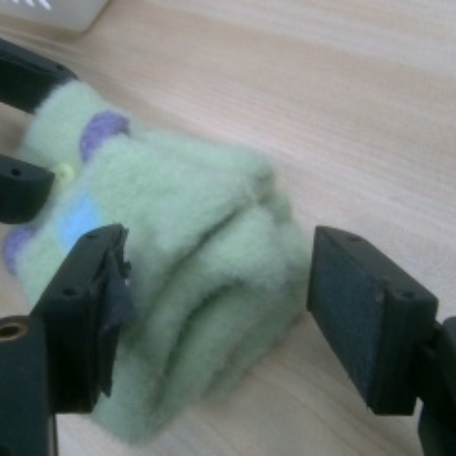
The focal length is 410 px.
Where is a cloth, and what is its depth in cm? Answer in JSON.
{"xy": [215, 249], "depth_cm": 8.5}
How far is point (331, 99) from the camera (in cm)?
15.2
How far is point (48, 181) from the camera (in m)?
0.133
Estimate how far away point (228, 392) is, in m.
0.130
